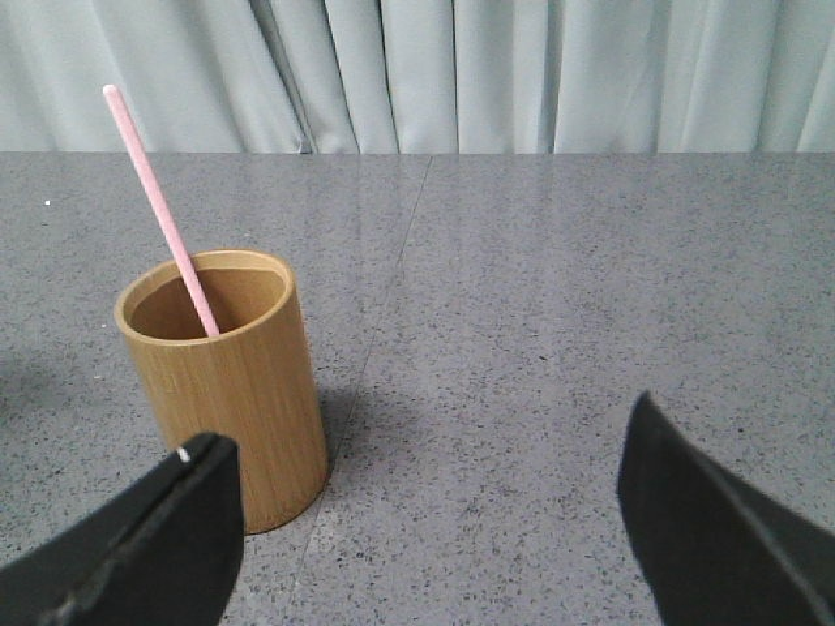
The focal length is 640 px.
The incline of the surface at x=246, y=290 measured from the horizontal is 83 deg.
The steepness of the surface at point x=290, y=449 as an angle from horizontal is 90 deg.
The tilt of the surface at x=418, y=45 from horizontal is 88 deg.
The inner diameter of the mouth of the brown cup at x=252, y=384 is 76 mm.
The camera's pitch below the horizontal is 36 deg.
